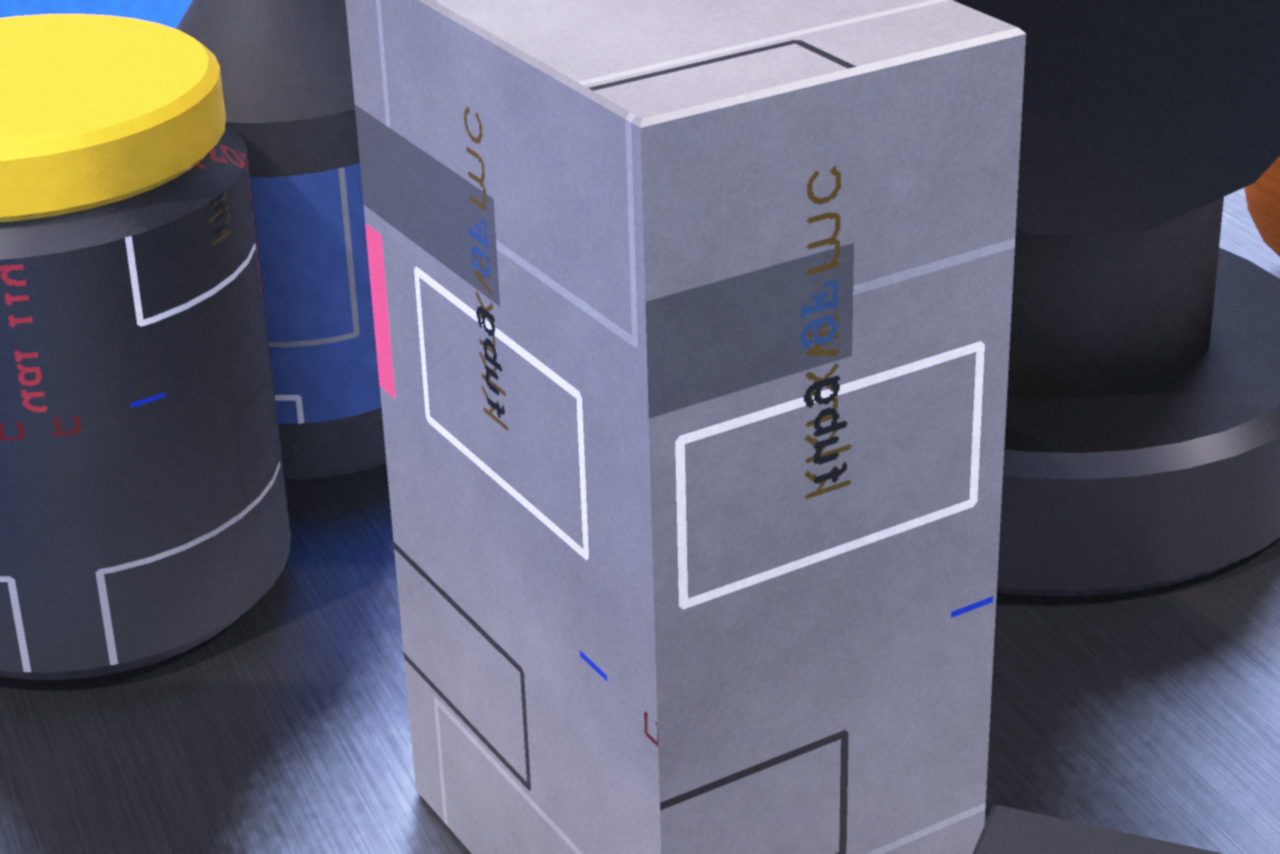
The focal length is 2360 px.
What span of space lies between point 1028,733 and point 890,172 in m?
0.169

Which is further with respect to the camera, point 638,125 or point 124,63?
point 124,63

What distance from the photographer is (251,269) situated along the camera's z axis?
1.576 feet

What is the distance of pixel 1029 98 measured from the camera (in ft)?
1.510

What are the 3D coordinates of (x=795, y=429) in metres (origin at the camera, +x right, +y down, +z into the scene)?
(0.022, 0.000, 0.339)

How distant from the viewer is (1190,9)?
1.480 ft

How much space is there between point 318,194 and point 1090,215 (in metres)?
0.171

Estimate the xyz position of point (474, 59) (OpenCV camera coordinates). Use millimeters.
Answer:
(-24, -53, 341)

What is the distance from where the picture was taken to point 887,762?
1.240 feet

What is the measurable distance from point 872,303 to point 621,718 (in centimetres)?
7.5

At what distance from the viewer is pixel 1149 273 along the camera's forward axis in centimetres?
50.0

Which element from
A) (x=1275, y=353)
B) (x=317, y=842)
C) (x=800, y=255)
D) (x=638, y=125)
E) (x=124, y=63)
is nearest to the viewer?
(x=638, y=125)

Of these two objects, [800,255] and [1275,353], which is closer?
[800,255]

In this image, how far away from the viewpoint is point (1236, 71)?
1.499 feet

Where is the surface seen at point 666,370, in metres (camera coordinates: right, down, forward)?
(0.004, -0.008, 0.322)

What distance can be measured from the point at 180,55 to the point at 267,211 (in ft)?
0.197

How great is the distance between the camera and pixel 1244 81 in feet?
1.502

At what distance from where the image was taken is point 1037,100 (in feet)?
1.510

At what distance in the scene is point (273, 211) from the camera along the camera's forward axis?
526mm

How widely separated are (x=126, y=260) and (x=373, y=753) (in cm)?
10.6

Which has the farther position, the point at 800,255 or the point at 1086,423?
the point at 1086,423

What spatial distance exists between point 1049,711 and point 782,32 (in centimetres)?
18.6

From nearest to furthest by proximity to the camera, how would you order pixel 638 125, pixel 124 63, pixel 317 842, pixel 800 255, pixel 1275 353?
pixel 638 125 → pixel 800 255 → pixel 317 842 → pixel 124 63 → pixel 1275 353
